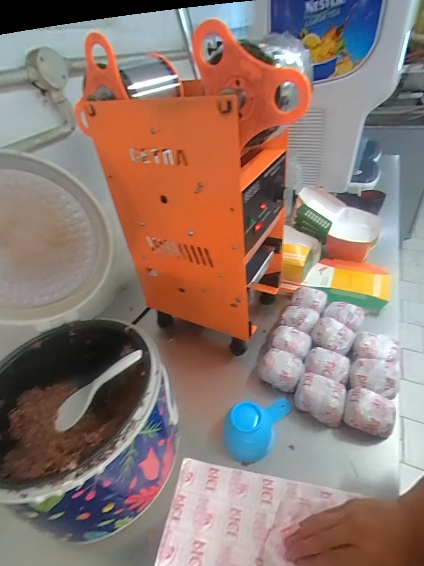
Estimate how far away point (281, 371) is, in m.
0.56
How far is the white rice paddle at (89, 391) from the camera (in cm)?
45.2
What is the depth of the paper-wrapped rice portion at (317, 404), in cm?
53.5
